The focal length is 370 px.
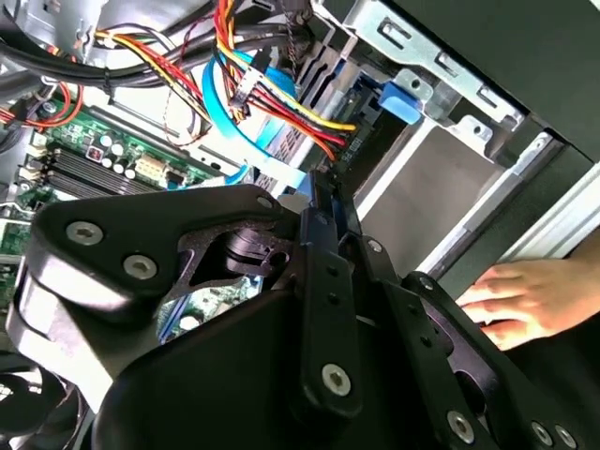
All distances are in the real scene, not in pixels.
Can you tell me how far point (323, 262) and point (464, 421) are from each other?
0.147ft

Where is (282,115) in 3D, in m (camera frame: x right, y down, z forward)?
(-0.007, -0.044, 0.150)

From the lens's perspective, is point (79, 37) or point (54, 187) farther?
point (54, 187)

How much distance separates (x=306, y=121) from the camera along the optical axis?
0.15 m

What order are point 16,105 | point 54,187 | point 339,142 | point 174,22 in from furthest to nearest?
point 54,187, point 174,22, point 16,105, point 339,142

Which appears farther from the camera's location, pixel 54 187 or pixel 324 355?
pixel 54 187

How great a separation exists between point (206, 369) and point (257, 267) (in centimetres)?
5.0

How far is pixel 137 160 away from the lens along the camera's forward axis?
0.961 feet

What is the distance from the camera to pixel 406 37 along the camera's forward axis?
127 millimetres

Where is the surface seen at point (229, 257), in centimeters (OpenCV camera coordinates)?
(-2.0, 1.0, 10.8)

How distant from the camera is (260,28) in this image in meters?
0.21

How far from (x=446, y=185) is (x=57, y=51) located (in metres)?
0.25

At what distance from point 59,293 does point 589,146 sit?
0.618 ft

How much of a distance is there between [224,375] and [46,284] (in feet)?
0.12

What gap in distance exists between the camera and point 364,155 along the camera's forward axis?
0.540 feet

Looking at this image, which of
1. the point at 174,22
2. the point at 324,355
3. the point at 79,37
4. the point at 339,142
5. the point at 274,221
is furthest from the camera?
the point at 174,22

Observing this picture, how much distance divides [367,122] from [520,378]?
0.344 ft

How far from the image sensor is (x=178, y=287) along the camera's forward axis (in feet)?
0.31

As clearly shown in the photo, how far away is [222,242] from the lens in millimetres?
107

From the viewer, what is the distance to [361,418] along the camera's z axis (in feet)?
0.22

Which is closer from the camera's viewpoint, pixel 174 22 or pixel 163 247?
pixel 163 247

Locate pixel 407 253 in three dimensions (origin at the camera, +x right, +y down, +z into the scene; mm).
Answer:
(67, 19, 230)

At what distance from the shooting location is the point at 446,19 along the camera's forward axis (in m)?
0.12
